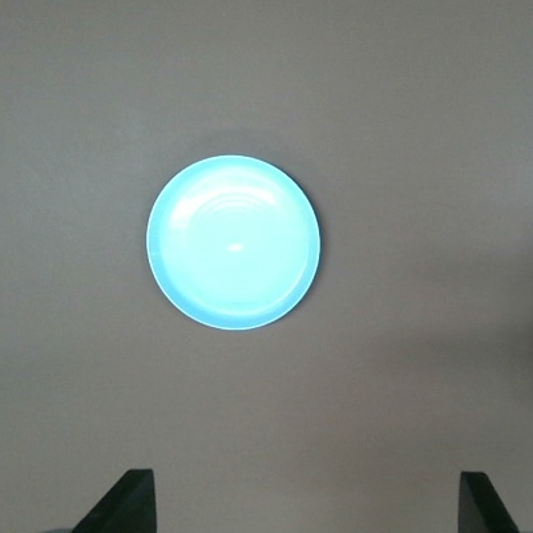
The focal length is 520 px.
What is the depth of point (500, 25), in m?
0.532
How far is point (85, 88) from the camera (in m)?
0.544
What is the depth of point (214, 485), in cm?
61.2
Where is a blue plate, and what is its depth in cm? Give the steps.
Position in the image: (233, 234)
Opposite edges: (146, 242), (319, 242)
Size in the image = 319 - 146 = 173 px
Physical size: about 18.7 cm
Depth = focal length * physical size / size in the image = 520 * 18.7 / 173 = 56.2 cm
